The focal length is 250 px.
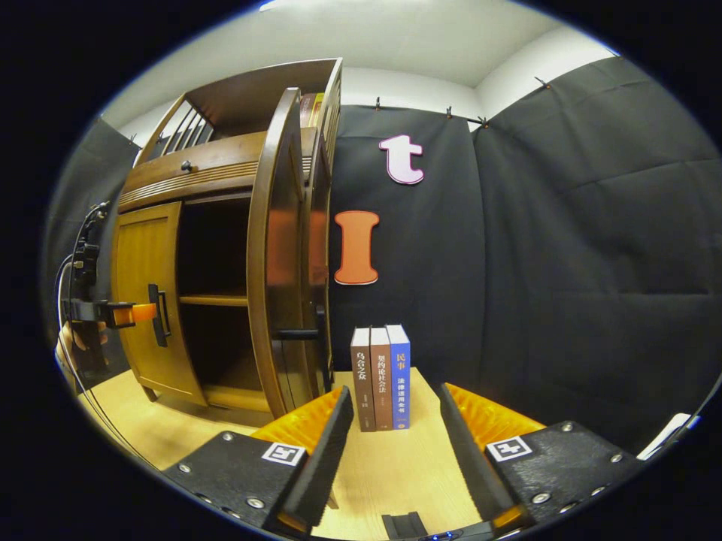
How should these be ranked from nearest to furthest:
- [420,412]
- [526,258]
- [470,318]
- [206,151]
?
[206,151] → [420,412] → [526,258] → [470,318]

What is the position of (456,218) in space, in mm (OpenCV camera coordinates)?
(423, -269, 993)

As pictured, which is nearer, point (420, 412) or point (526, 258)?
point (420, 412)

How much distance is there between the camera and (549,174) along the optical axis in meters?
0.612

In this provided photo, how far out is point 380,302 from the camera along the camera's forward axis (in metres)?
0.975

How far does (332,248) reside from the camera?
961mm

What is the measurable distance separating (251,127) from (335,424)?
3.870 feet

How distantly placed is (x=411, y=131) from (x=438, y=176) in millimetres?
322

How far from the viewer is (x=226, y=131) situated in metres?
0.801

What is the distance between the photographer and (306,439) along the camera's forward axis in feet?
0.267

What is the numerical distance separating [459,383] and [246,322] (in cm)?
99.7

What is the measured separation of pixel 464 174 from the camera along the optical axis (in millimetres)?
1004

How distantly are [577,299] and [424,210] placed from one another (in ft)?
2.410

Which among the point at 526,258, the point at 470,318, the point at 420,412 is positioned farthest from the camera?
the point at 470,318

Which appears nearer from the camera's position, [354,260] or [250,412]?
[250,412]

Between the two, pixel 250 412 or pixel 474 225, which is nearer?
pixel 250 412

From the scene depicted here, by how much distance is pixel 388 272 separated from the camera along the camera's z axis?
97.9 cm

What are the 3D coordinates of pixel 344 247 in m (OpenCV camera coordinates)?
(-0.065, -0.104, 0.960)

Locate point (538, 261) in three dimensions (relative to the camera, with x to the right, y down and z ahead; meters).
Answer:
(0.639, -0.043, 0.700)

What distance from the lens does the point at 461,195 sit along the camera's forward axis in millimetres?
998

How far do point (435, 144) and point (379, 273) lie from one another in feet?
2.601

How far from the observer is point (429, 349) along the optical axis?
97.7 cm

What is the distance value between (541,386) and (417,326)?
59.7cm
